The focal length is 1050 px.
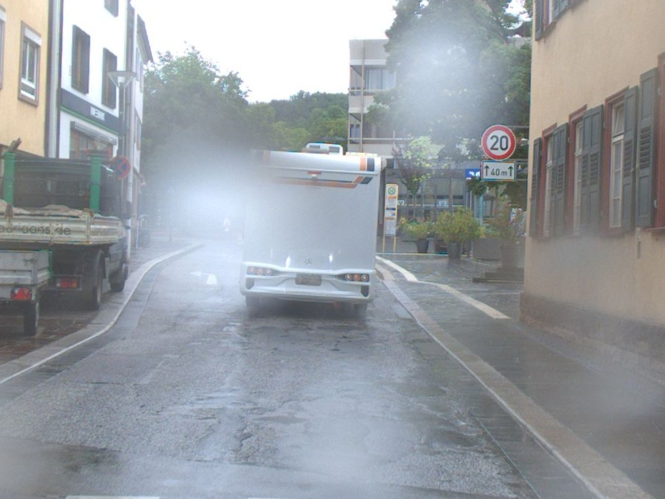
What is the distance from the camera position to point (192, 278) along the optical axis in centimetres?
2596

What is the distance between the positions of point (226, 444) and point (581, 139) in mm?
9009

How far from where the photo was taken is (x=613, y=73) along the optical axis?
12.5 metres

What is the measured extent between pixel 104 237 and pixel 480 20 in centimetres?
1134

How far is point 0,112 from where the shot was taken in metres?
26.1

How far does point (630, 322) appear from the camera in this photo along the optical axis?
11250 millimetres

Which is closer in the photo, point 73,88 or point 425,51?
point 425,51

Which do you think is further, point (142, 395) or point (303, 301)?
point (303, 301)

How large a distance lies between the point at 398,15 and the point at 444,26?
112 cm

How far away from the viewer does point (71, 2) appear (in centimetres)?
3140

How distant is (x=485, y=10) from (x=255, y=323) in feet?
36.8

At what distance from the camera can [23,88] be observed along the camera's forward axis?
90.5 feet

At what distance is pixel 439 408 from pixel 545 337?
5.91m

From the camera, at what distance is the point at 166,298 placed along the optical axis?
64.3ft

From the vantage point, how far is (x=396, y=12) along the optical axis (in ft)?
81.3

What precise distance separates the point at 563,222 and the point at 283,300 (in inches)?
187

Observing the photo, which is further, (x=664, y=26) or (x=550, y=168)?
(x=550, y=168)

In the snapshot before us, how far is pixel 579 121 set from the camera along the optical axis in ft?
48.0

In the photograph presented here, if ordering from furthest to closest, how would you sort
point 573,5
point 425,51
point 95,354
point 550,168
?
point 425,51
point 550,168
point 573,5
point 95,354

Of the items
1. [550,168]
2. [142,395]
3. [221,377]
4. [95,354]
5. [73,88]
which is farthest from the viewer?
[73,88]

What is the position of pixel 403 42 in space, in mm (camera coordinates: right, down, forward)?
(1633, -4539, 24074)

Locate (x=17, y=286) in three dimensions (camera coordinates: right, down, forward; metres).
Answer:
(-3.63, 0.41, 12.18)

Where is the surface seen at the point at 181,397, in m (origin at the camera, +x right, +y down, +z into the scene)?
(-1.30, 1.22, 9.10)
